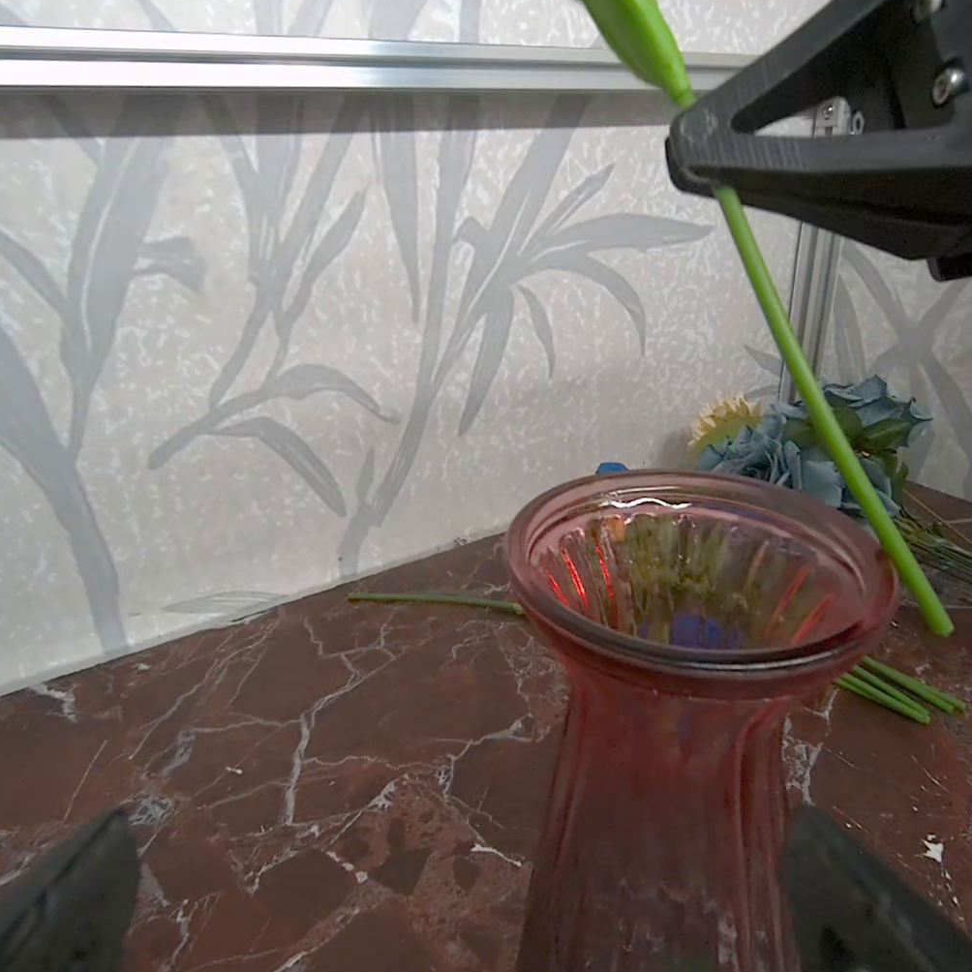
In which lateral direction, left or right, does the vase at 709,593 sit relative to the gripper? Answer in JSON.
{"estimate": "right"}
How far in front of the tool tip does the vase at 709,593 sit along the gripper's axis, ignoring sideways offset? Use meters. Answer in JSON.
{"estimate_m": 0.110}
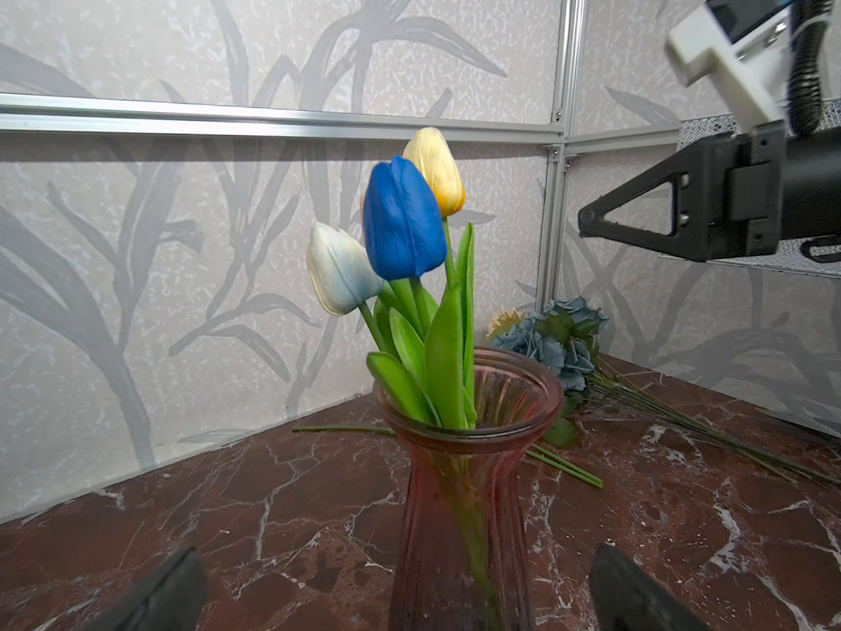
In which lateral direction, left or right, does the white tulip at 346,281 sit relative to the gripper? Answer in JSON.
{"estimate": "left"}
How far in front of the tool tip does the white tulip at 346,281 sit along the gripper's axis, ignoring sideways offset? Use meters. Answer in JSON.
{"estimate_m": 0.120}
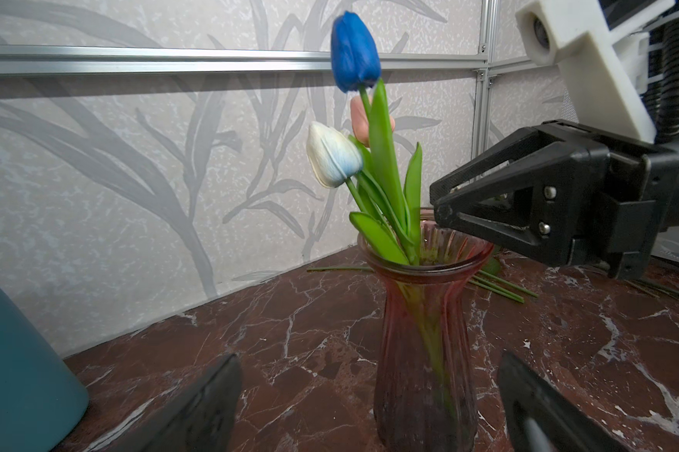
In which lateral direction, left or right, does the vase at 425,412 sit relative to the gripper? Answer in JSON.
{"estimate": "right"}
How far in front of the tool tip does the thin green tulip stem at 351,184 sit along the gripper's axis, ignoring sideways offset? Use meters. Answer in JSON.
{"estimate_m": 0.118}
